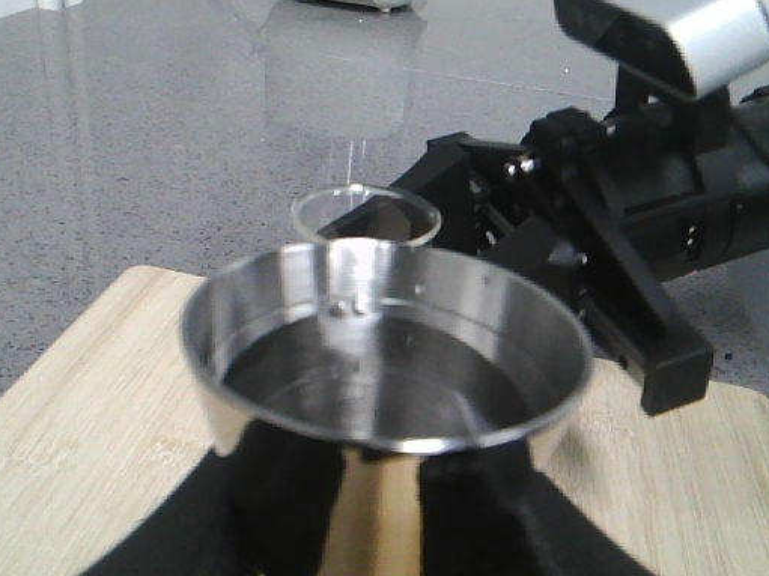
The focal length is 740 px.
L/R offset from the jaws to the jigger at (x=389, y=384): right by 0.3 centimetres
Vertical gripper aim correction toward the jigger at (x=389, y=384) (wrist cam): up
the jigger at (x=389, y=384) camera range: 11.0 centimetres
